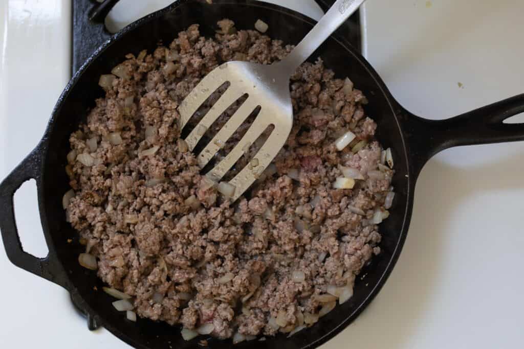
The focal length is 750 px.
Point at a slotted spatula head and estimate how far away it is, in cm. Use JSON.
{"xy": [258, 95], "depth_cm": 56.4}
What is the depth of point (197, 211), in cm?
58.5
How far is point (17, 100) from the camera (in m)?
0.606
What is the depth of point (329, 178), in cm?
59.3
